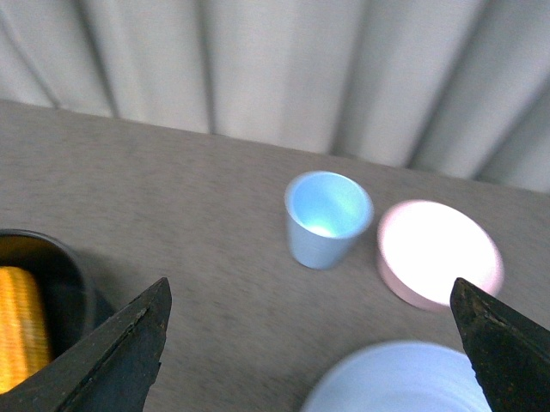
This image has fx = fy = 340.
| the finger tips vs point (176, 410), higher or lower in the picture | Higher. |
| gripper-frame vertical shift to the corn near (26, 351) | Down 15.5 cm. |
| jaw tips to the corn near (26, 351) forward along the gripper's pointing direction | 9.5 cm. |
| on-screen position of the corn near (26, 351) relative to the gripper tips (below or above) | Below. |
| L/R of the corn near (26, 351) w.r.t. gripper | Left. |
